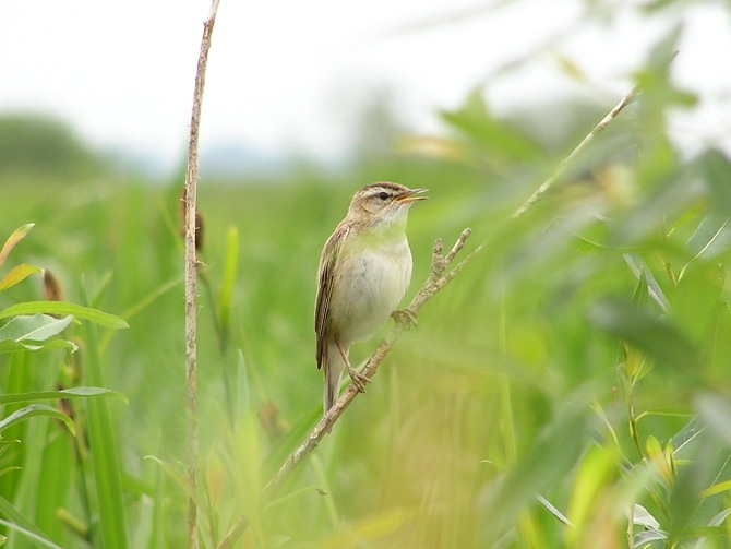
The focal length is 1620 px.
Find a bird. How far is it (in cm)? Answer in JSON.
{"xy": [362, 277], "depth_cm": 73.8}
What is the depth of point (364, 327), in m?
0.764
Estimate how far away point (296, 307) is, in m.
0.991
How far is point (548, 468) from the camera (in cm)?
36.7
